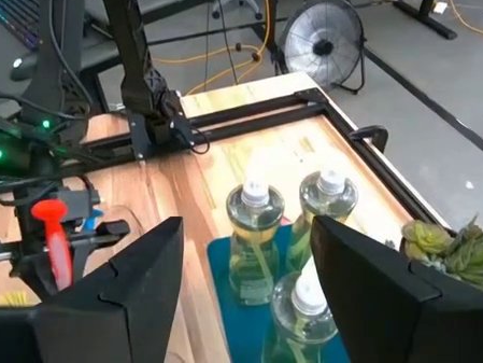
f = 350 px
(1) How far the fingers are from the soap bottles at (253, 243)?
Solution: 28.5 cm
